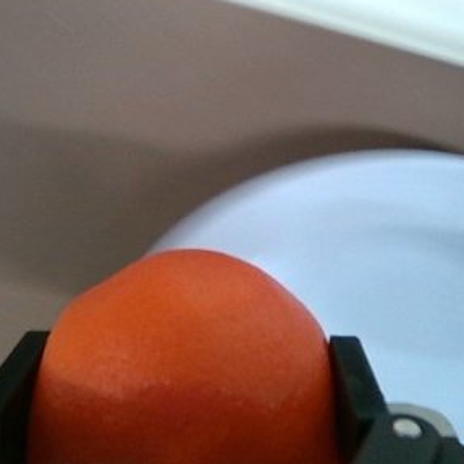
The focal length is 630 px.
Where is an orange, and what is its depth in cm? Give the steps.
Pixel: (185, 393)
Edge pixels: (36, 388), (332, 388)
Size in pixels = 332 - 36 = 296 px
Physical size ~ 6.3 cm
Depth = focal length * physical size / size in pixels = 630 * 6.3 / 296 = 13.4 cm
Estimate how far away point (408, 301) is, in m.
0.27
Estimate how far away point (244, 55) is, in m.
0.23
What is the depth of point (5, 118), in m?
0.24
